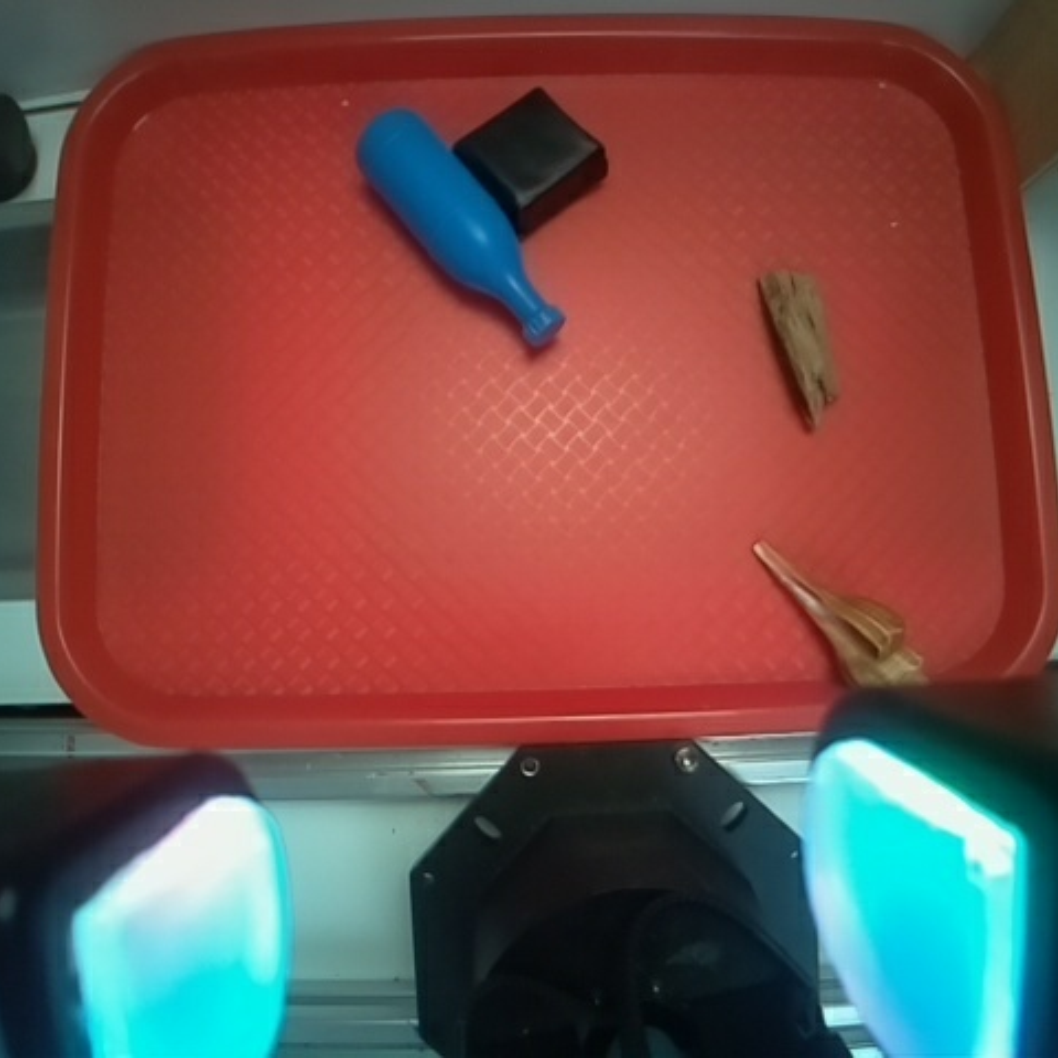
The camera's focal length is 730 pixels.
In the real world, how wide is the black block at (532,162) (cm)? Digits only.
4.7
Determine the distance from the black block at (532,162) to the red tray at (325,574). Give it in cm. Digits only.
18.8
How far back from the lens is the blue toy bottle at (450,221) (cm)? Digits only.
28.3
